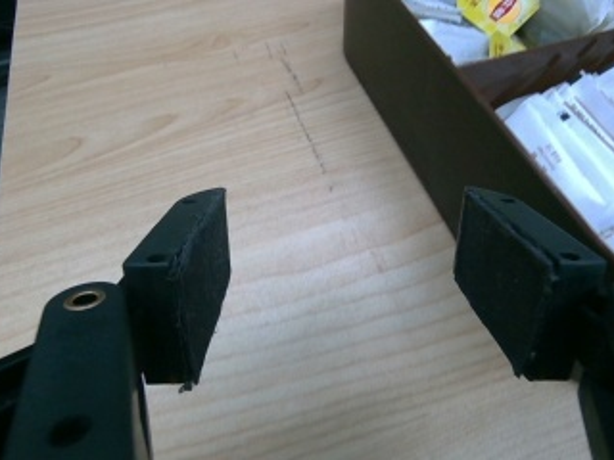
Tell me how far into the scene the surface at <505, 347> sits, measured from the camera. 8.7 cm
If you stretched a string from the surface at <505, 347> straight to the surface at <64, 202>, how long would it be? 19.3 cm
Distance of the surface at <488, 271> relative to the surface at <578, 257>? 2.2 cm
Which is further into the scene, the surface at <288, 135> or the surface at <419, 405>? The surface at <288, 135>
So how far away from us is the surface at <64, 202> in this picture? 19.5 cm
